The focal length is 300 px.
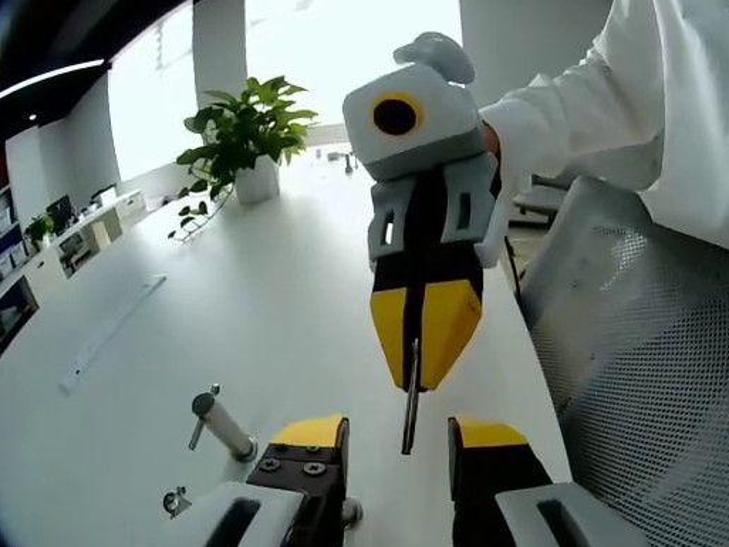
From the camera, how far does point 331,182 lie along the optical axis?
2.922 ft

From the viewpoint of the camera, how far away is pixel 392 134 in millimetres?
152

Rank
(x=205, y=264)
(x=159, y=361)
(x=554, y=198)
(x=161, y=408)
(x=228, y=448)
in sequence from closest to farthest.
(x=228, y=448) < (x=161, y=408) < (x=159, y=361) < (x=205, y=264) < (x=554, y=198)

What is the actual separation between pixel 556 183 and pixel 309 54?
211.4cm

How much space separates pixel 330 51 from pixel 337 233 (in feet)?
7.29

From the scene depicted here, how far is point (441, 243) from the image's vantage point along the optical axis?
0.14 meters

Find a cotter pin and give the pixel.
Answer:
[409,421]

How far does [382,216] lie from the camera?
0.578 feet

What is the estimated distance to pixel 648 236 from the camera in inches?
6.58

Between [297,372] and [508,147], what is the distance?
0.27 metres

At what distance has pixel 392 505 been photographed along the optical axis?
151mm

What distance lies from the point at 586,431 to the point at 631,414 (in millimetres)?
46

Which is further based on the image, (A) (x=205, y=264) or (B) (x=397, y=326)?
(A) (x=205, y=264)

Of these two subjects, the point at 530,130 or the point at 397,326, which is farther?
the point at 530,130

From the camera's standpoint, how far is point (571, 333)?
23.2 cm

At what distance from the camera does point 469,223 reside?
0.14 meters

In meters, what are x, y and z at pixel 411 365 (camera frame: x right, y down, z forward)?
(0.020, 0.041, 0.127)

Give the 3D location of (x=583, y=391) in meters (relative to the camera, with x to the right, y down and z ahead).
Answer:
(0.185, 0.100, 0.192)
